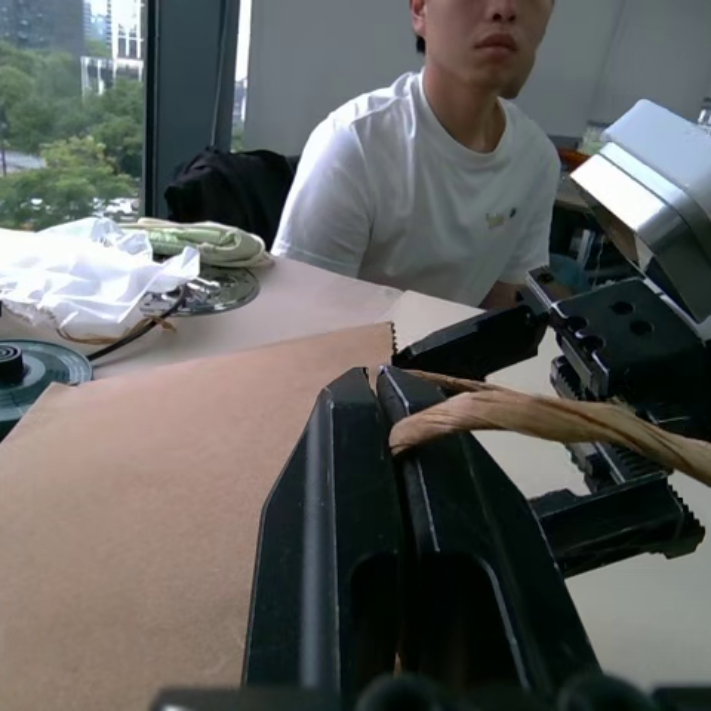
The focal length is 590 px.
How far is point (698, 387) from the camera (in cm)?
15.2
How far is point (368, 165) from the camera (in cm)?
81.1
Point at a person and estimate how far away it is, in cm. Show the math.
Location: (446, 178)
Edges: (334, 111), (559, 164)
Size in the image = √((559 − 334)² + (164 − 111)²) = 231 px
Physical size ≈ 35.1 cm
Distance from the camera = focal length × physical size / size in the image = 590 × 35.1 / 231 = 89.6 cm
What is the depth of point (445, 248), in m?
0.856
